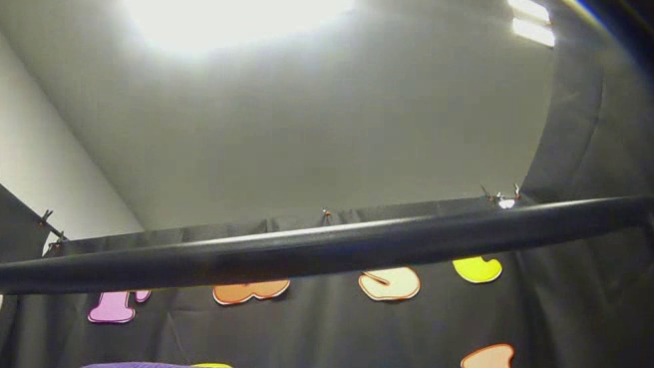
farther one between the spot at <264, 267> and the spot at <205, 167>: the spot at <205, 167>
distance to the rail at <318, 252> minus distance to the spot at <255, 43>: -163 cm
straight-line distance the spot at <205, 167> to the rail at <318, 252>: 237 cm
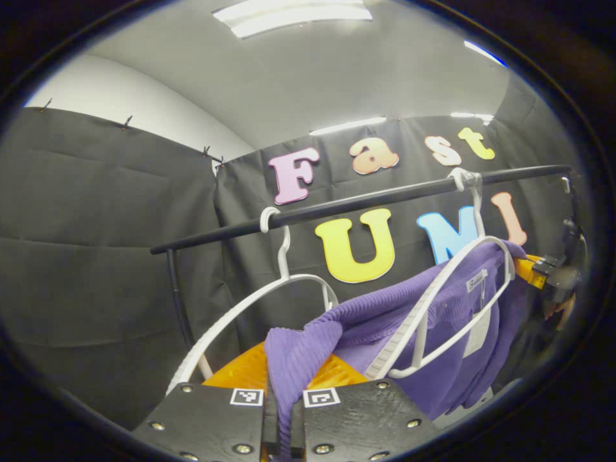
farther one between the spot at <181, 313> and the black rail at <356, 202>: the spot at <181, 313>
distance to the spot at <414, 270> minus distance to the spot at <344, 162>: -25 cm
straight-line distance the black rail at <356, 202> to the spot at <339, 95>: 243 cm
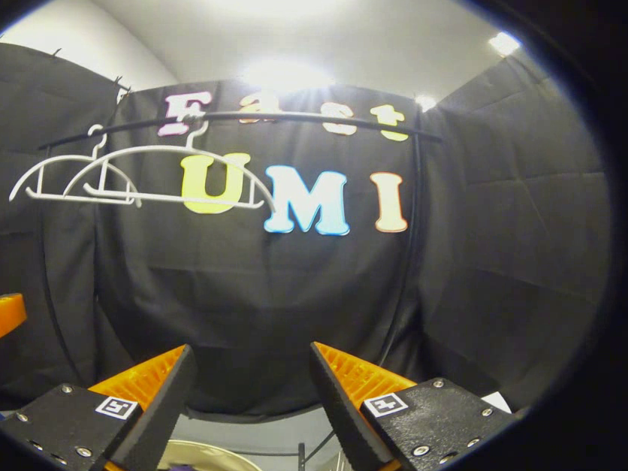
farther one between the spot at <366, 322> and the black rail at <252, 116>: the spot at <366, 322>
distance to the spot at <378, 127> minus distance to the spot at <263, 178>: -57 cm
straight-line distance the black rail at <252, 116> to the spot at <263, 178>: 61 cm
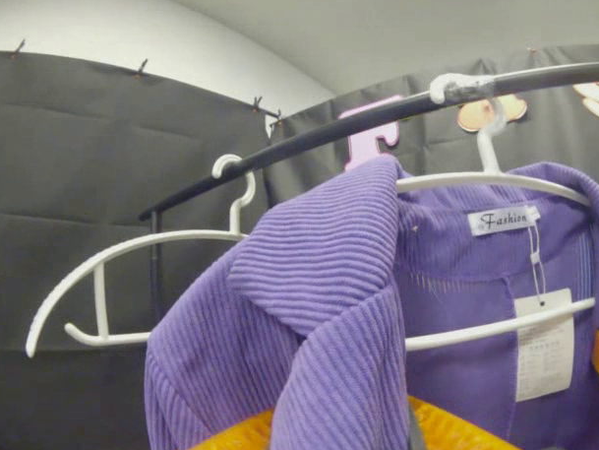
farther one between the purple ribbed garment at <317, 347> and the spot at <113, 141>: the spot at <113, 141>
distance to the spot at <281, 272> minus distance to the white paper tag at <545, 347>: -3 cm
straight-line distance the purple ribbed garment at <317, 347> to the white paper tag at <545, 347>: 17 cm
